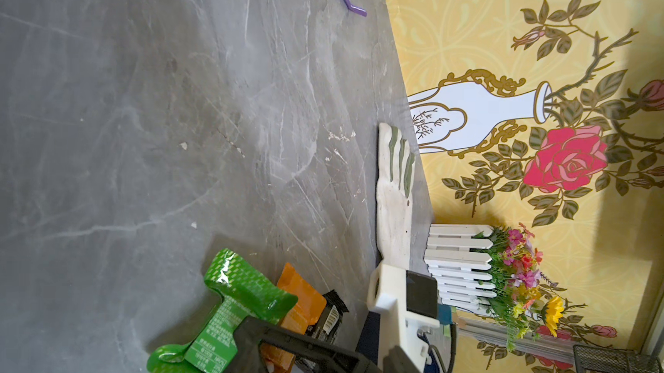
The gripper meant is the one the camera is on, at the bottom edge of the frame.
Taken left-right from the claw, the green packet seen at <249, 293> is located 49 mm left.
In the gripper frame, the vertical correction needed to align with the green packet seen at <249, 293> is 46 mm down.
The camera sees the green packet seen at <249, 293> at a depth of 189 mm.
